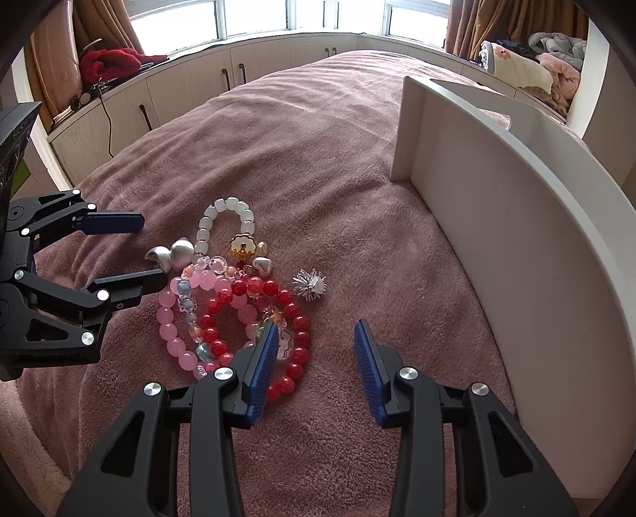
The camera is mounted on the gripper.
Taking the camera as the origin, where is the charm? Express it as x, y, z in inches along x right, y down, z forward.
(-0.2, 0.4, 5.6)
